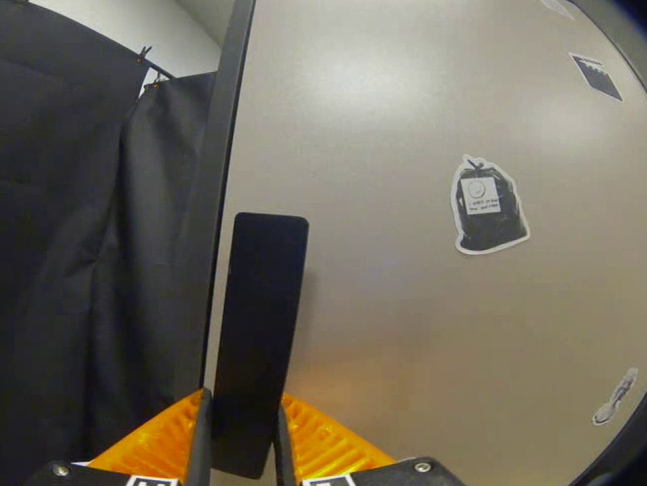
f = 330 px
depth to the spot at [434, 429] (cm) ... 14.0
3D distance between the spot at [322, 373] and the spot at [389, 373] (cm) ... 3.5
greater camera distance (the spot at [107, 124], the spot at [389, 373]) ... spot at [107, 124]
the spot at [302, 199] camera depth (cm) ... 16.2
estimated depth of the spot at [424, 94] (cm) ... 15.6
